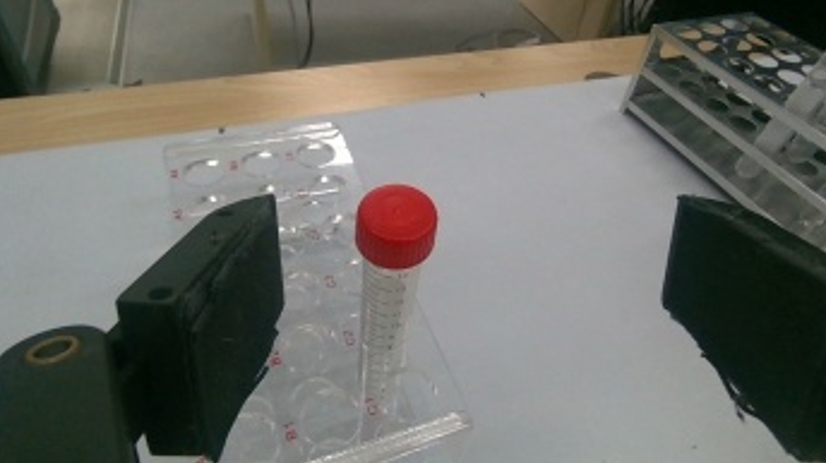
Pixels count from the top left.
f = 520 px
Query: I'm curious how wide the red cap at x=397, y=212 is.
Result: Approximately 1.9 cm
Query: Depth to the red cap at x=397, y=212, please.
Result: Approximately 13.3 cm
